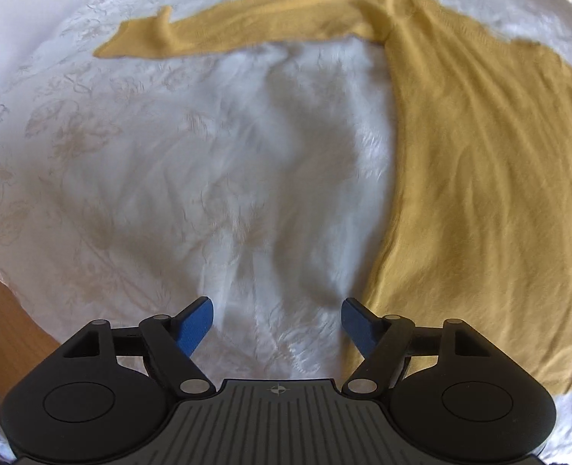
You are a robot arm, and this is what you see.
What's the distance to the point at x=385, y=117 from the camera position? Give it in cm. Tell me briefly. Somewhere near 20.9 cm.
What's the depth to the point at x=273, y=138? Give it in cm. Tell me briefly. Roughly 20.8 cm.
Of the point at x=241, y=240 and the point at x=201, y=408, which lies nearer to the camera? Tell me briefly. The point at x=201, y=408 is nearer.
Figure out whether the point at x=318, y=311 or the point at x=408, y=133 is nearer the camera. Tell me briefly. Pretty sure it's the point at x=318, y=311.
What's the range from the camera to the point at x=247, y=258? Give it in cm. Tell me briefly. I'd estimate 18.1 cm.
